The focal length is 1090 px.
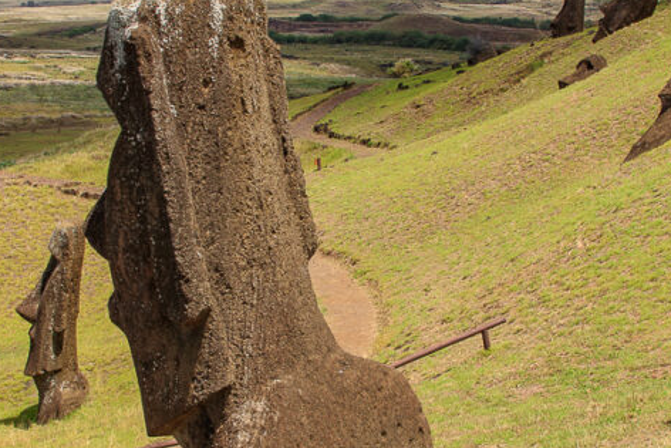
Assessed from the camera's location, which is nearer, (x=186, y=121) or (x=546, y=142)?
(x=186, y=121)

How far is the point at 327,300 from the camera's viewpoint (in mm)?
26667

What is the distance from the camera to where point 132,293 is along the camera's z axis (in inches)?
354

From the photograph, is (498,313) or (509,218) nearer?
(498,313)

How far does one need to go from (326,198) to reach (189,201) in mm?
29604

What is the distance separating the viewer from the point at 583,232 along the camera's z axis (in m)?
22.5

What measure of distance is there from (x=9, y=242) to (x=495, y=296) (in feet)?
55.8

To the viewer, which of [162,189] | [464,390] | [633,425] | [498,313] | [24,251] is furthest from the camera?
[24,251]

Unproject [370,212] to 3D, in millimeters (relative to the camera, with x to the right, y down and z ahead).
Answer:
(1088, -359, 33742)

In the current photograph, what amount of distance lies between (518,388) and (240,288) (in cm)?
824

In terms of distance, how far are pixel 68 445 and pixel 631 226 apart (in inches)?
449

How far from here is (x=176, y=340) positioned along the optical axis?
29.4 feet

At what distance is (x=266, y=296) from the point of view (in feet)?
30.0

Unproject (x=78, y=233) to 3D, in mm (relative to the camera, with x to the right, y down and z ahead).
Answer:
(-5093, 191, 21795)

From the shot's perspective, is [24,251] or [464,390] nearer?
[464,390]

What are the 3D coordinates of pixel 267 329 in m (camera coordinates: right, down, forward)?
(-0.56, 0.88, 9.15)

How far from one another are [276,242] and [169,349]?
124 cm

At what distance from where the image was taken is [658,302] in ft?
58.2

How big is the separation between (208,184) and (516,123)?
2957 cm

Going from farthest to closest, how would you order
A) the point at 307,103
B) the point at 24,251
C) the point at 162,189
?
1. the point at 307,103
2. the point at 24,251
3. the point at 162,189

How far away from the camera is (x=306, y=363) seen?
30.6 feet

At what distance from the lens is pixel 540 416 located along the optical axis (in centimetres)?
1409

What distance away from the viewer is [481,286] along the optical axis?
22.8 metres
